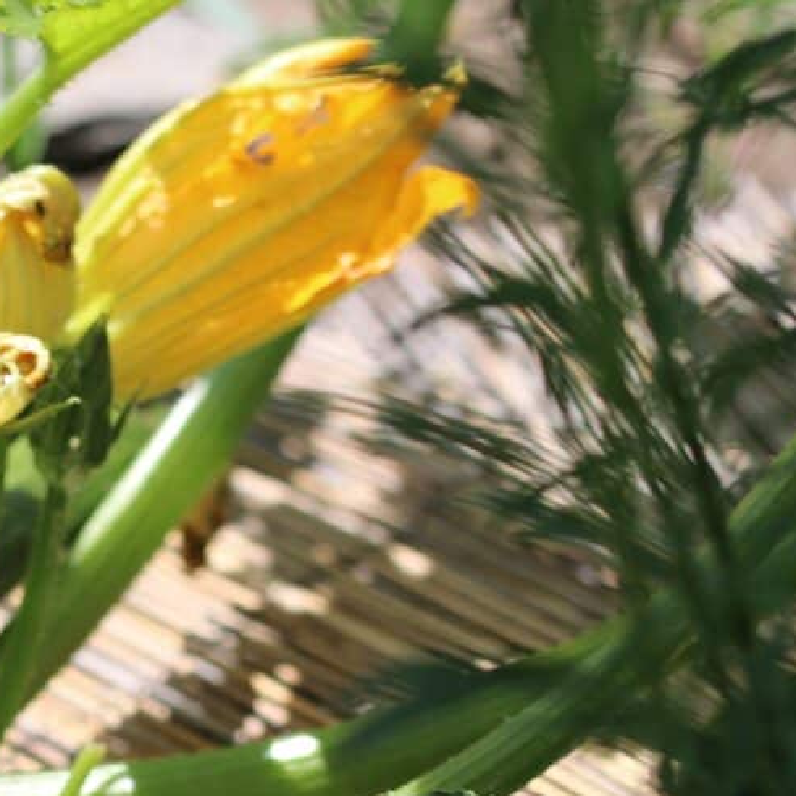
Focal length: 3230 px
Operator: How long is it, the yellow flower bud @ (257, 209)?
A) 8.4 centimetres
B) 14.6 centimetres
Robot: B
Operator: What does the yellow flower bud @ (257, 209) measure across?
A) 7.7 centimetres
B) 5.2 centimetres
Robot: A
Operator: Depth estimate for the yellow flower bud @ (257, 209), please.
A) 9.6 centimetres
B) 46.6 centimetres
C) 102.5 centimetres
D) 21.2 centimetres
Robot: C
